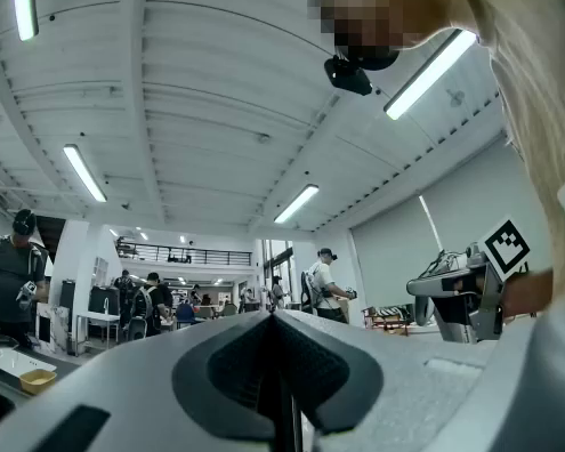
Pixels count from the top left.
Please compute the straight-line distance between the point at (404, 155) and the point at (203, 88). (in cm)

~293 centimetres.

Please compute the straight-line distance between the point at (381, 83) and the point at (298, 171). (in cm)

~151 centimetres.

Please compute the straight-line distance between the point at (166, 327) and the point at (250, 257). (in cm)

~325 centimetres.

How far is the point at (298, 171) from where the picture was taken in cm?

~243 centimetres.

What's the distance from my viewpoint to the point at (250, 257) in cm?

~542 centimetres.

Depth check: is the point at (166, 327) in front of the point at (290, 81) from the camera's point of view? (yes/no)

No.

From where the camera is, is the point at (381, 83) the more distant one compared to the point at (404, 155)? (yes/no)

No.

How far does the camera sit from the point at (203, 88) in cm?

~124 centimetres.

